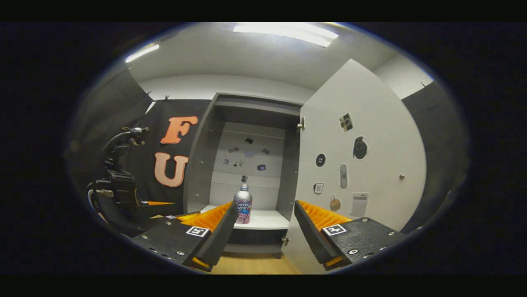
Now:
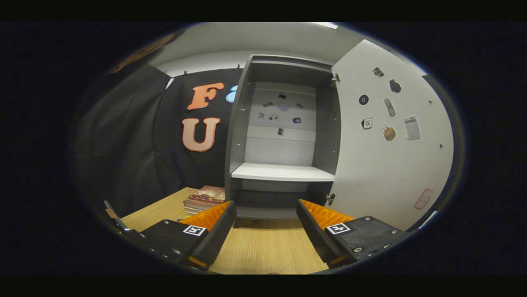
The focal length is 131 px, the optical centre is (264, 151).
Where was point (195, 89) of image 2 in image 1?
[171, 120]
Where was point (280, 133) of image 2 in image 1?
[243, 181]
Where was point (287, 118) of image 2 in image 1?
[252, 165]
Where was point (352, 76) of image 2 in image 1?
[316, 126]
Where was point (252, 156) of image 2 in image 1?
[216, 200]
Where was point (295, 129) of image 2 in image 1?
[259, 176]
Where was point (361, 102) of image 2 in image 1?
[318, 163]
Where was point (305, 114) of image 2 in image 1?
[271, 160]
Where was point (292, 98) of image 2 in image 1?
[259, 142]
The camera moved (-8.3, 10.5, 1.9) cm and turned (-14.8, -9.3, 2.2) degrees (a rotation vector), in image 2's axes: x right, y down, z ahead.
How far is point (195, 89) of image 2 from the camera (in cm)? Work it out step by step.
Match in image 1: (171, 120)
Lens distortion: too large to triangulate
Depth by eye ≈ 89.6 cm
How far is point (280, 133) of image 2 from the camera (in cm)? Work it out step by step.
Match in image 1: (243, 181)
Lens distortion: small
Without the rotation = (243, 181) rotated by (14.8, 9.3, -2.2) degrees = (265, 147)
Parallax in x = 265 - 280 = -15 px
Pixels from centre = 265 - 264 = 1 px
Depth = (focal length × move right - pixels from centre × move ahead) / parallax = (131 × (-8.3) - 1 × 1.9) / (-15) = (-1087.3 - 1.9) / (-15) = -1089.2 / (-15) = 72.6 cm
